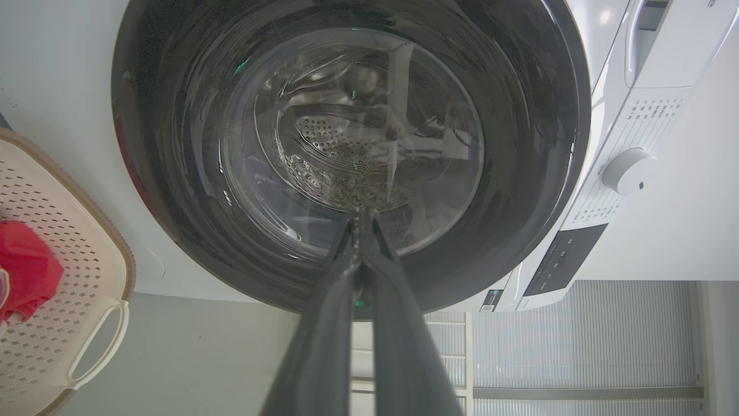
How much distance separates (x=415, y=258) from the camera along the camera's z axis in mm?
408

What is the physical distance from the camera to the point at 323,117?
1.162ft

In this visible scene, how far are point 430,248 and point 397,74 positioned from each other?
0.231m

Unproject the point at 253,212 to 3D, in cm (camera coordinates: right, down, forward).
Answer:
(-16.4, 2.0, 39.5)

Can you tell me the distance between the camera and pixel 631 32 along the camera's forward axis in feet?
0.854

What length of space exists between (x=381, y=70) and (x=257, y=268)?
1.035 ft

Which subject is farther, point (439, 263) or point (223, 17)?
point (439, 263)

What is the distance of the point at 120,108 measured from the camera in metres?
0.282

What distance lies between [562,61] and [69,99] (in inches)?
21.30

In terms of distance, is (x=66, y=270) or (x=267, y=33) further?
(x=66, y=270)

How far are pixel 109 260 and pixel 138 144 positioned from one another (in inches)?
9.00

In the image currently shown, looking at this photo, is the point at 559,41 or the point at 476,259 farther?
the point at 476,259

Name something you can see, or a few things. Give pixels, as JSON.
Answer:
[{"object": "laundry basket", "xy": [63, 230]}]

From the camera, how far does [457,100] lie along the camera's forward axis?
0.294 meters

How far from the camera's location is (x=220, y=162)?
0.349 meters

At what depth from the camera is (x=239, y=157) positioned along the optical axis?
358 mm

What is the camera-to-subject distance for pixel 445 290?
15.67 inches

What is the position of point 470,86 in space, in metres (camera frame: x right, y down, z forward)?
(0.098, -0.110, 0.278)
